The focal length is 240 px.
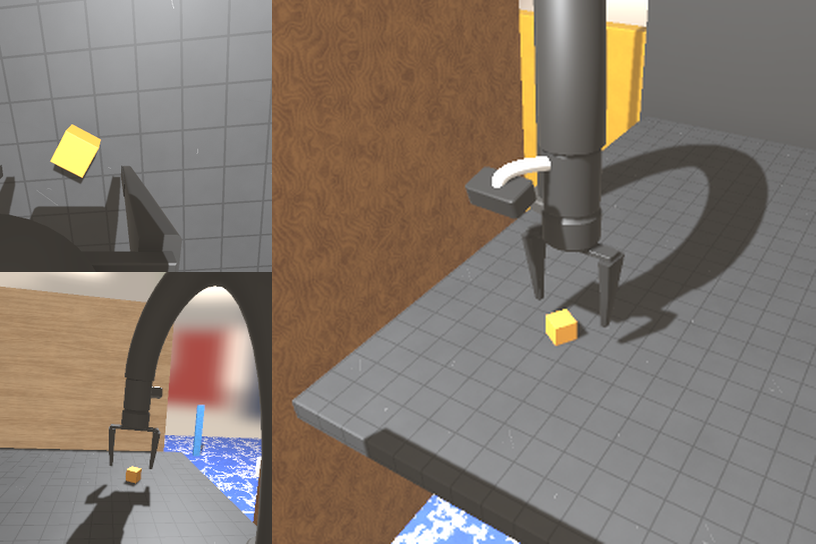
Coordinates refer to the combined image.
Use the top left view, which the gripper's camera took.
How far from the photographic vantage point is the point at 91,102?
192 mm

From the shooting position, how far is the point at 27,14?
0.565 feet

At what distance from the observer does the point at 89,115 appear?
194mm

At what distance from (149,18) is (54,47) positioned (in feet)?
0.247

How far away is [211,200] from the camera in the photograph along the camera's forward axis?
0.222 metres

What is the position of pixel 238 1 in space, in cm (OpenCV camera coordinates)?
(7.3, -9.8, 18.5)

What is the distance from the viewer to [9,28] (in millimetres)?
173

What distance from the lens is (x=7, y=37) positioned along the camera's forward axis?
0.174m

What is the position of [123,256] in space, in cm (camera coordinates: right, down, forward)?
(-0.4, 4.0, 7.9)

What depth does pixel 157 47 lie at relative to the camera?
187mm

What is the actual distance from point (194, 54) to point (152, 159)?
0.090 metres

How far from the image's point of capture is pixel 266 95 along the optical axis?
0.204 meters
